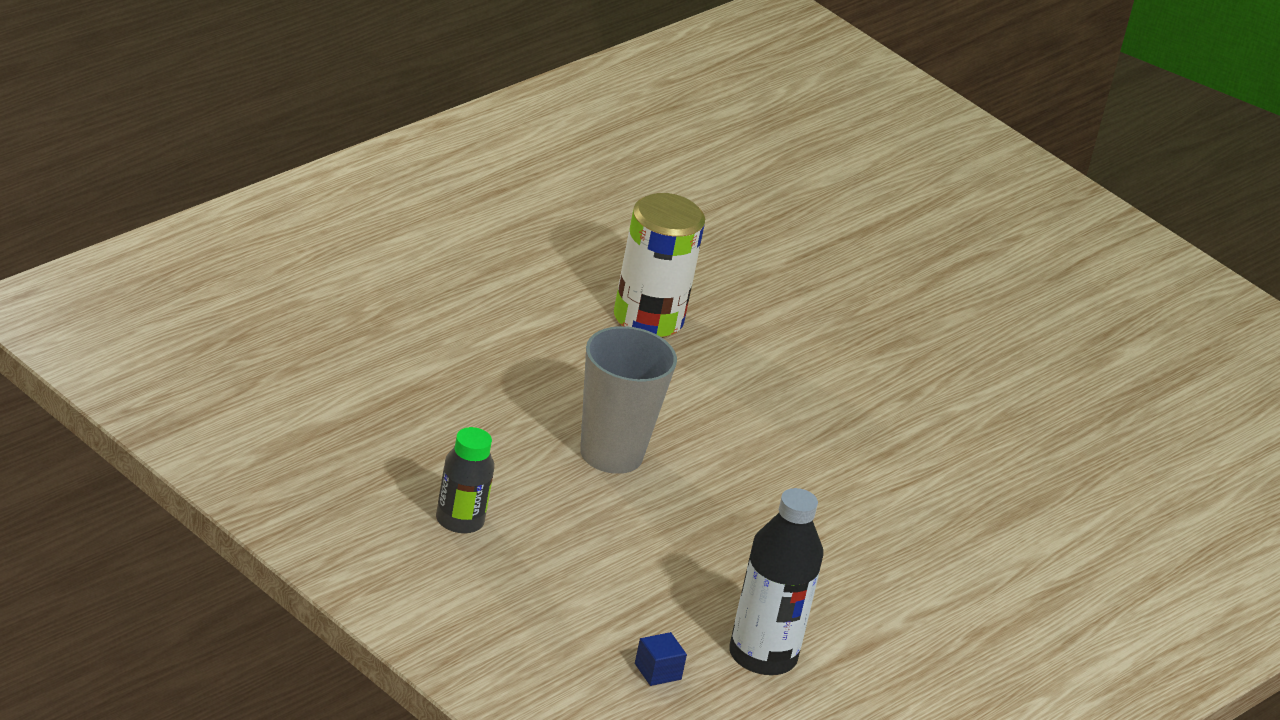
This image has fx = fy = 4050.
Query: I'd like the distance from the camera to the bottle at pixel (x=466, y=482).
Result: Close to 3.40 m.
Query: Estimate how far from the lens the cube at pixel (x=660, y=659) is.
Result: 3.30 m, roughly.
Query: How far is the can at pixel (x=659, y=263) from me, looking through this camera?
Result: That's 3.66 m.
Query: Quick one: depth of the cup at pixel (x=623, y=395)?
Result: Around 3.47 m.
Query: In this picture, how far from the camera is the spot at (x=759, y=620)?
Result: Depth: 3.32 m.
